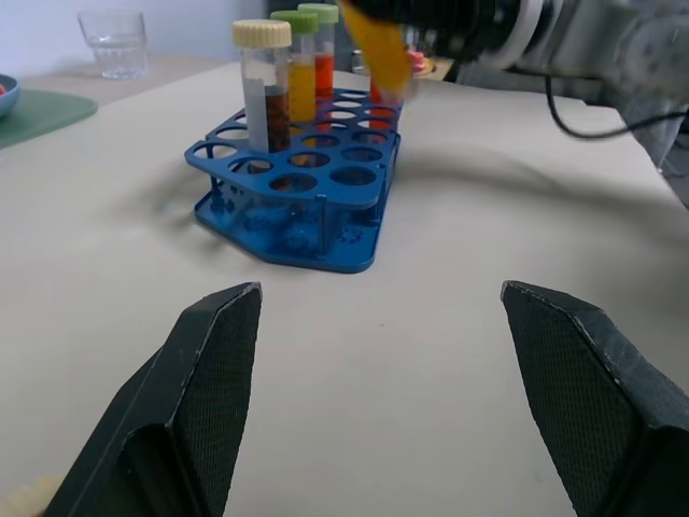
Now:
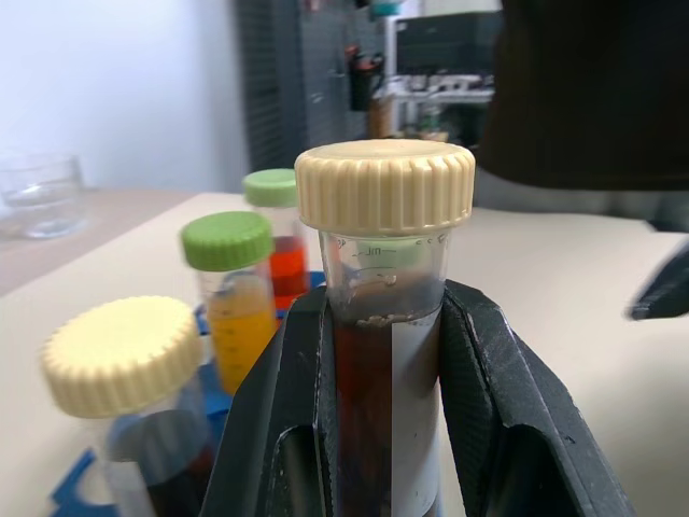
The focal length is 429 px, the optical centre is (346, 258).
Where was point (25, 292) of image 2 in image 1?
[122, 104]
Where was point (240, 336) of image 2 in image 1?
[295, 81]
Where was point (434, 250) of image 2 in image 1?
moved
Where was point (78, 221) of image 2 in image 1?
[140, 71]
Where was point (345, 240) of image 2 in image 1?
moved
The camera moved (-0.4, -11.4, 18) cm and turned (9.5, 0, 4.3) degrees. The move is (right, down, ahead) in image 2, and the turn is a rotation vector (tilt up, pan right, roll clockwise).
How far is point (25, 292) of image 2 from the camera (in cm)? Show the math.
Same point in image 1: (122, 104)
Lens distortion: too large to triangulate
Depth ≈ 38.2 cm
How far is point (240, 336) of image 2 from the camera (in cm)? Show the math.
Same point in image 1: (295, 81)
Lens distortion: small
Without the rotation = (295, 81) rotated by (-9.5, 0, -4.3) degrees = (288, 164)
Parallax in y = 164 - 336 = -172 px
Pixels from centre = 164 - 258 = -94 px
Depth = (focal length · move down - pixels from centre · move ahead) / parallax = (429 · (-11.4) - (-94) · 18) / (-172) = (-4890.6 - (-1692)) / (-172) = -3198.6 / (-172) = 18.6 cm
